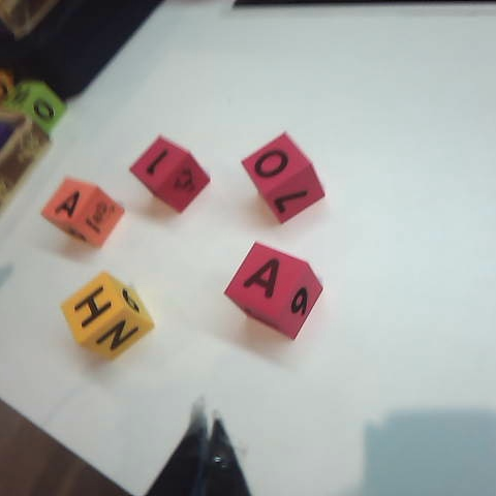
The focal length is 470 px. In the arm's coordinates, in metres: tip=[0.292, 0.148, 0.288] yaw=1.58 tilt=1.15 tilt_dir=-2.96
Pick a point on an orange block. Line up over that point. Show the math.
Orange block: at (80, 209)
Spot straight below the gripper: below the image
Offset right in the image ≈ -0.258 m
Offset up in the image ≈ 0.262 m
Image right, in the arm's axes = (cos(yaw), sin(yaw)) = (cos(1.58), sin(1.58)) = (-0.009, 1.000)
Image up, in the arm's axes = (-sin(yaw), cos(yaw)) = (-1.000, -0.009)
Move = offset right * image right + offset up * image up = -0.258 * (-0.009, 1.000) + 0.262 * (-1.000, -0.009) = (-0.260, -0.260) m
Target = tip + move = (0.292, 0.148) + (-0.260, -0.260) = (0.032, -0.112) m
Length of the move = sqrt((-0.260)^2 + (-0.260)^2) = 0.368 m
Lined up before the move (within 0.02 m)? 0.368 >= 0.02, so no
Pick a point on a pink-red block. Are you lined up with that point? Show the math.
Pink-red block: at (275, 286)
Spot straight below the gripper: below the image
Offset right in the image ≈ -0.053 m
Offset up in the image ≈ 0.142 m
Image right, in the arm's axes = (cos(yaw), sin(yaw)) = (cos(1.58), sin(1.58)) = (-0.009, 1.000)
Image up, in the arm's axes = (-sin(yaw), cos(yaw)) = (-1.000, -0.009)
Move = offset right * image right + offset up * image up = -0.053 * (-0.009, 1.000) + 0.142 * (-1.000, -0.009) = (-0.142, -0.054) m
Target = tip + move = (0.292, 0.148) + (-0.142, -0.054) = (0.150, 0.094) m
Length of the move = sqrt((-0.142)^2 + (-0.054)^2) = 0.152 m
Lined up (within 0.02 m)? 0.152 >= 0.02, so no
